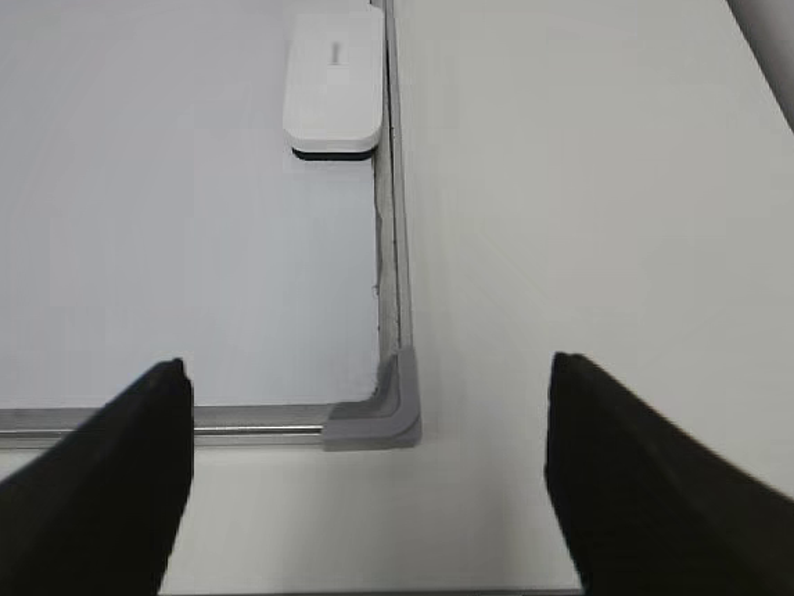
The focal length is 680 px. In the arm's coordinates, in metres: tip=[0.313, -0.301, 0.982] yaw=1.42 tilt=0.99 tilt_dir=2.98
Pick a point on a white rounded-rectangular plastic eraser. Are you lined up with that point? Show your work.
White rounded-rectangular plastic eraser: at (333, 114)
Spot straight below the gripper: (352, 577)
Gap right in the image ≈ -0.011 m
Gap up in the image ≈ 0.271 m
Image right, in the arm's axes = (cos(yaw), sin(yaw)) = (cos(1.42), sin(1.42)) = (0.150, 0.989)
Image up, in the arm's axes = (-sin(yaw), cos(yaw)) = (-0.989, 0.150)
Move = gap right × image right + gap up × image up = -0.011 × (0.150, 0.989) + 0.271 × (-0.989, 0.150) = (-0.270, 0.030) m
Goal = tip + move = (0.313, -0.301) + (-0.270, 0.030) = (0.043, -0.271) m
Distance to move = √((-0.270)² + 0.030²) = 0.272 m
Lined up (within 0.02 m)? 0.272 ≥ 0.02, so no
